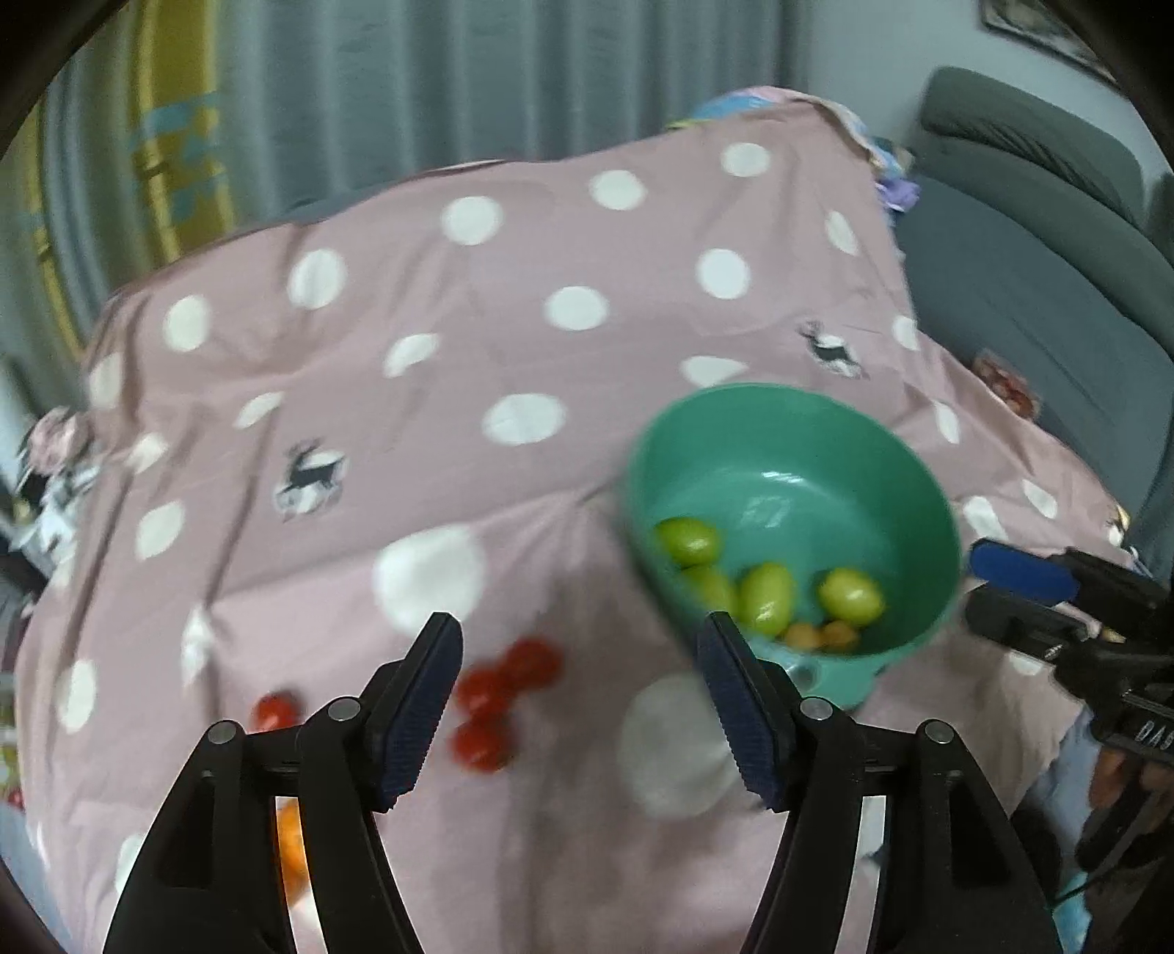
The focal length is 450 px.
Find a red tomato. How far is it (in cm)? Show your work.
Location: (532, 664)
Endpoints: (501, 666), (563, 660)
Span in pixels = sqrt((563 - 501)^2 + (666 - 660)^2) = 62 px
Real span: about 3.3 cm
Depth = focal length * real span / span in pixels = 450 * 3.3 / 62 = 24.0 cm
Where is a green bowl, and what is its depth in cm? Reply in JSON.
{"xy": [800, 481], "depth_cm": 31.6}
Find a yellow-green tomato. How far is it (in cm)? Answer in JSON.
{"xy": [850, 594], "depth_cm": 23.1}
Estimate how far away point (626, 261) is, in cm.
51.3
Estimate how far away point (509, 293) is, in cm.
49.6
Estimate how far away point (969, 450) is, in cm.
40.7
